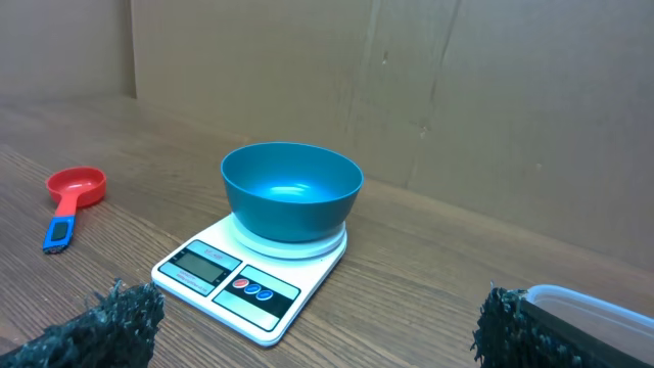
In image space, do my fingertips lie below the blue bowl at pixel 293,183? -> Yes.
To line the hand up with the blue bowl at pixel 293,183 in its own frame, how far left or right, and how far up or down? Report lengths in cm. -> Aligning the claw with the blue bowl at pixel 293,183 in the tool frame takes 4.6 centimetres to the left and 12.6 centimetres down.
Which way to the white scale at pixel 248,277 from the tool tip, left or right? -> Left, no doubt.
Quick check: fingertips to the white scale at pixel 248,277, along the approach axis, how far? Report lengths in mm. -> 193 millimetres in the pointing direction.
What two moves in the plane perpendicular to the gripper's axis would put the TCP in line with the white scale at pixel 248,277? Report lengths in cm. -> The gripper should go 7.8 centimetres to the left and 15.6 centimetres down.
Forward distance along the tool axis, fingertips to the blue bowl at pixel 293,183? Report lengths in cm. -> Estimated 35.7 centimetres.
